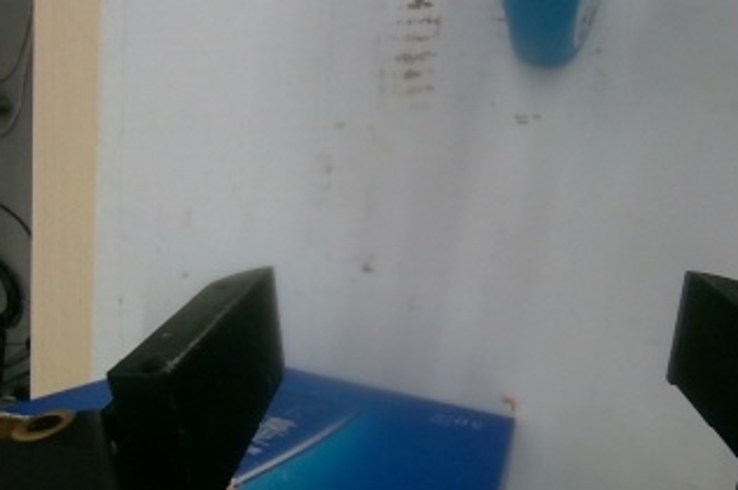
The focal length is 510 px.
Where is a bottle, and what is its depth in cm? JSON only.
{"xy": [549, 29], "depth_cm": 25.8}
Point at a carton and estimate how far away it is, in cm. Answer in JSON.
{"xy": [386, 465], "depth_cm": 25.4}
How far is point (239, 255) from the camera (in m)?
0.387
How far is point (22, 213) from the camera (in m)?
1.256
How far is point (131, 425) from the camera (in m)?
0.068
